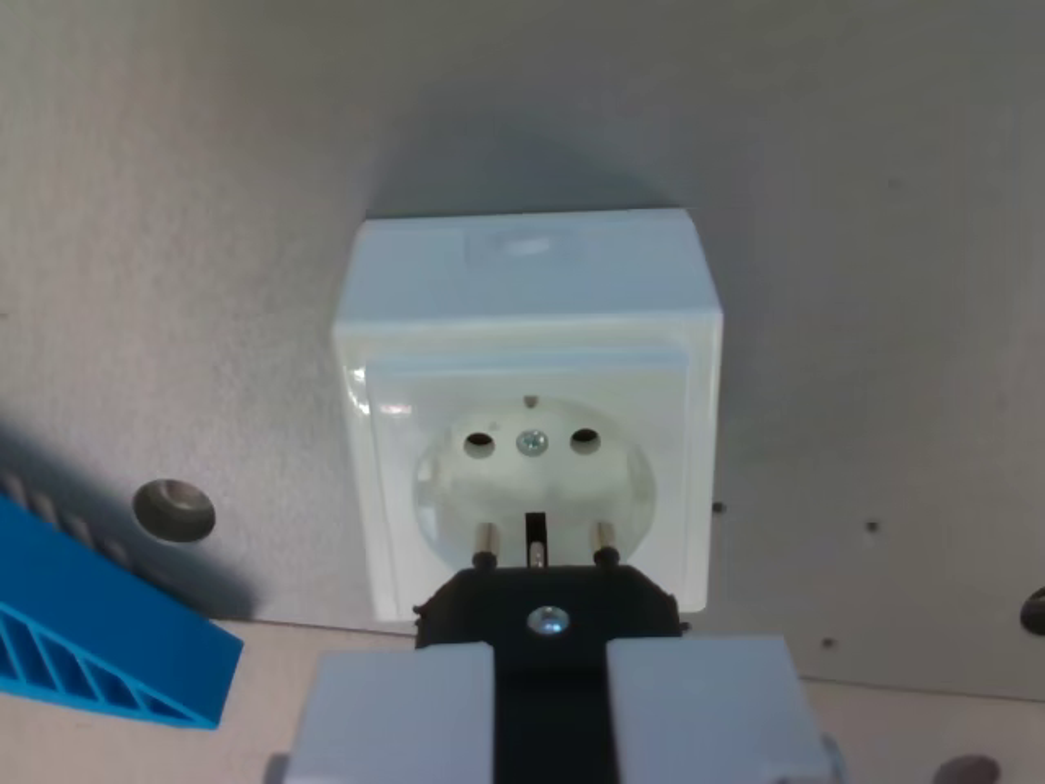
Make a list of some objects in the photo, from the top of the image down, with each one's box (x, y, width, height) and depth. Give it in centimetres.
white power socket: [333, 211, 389, 410]; 15.2 cm
blue plastic part: [0, 497, 243, 231]; 20.5 cm

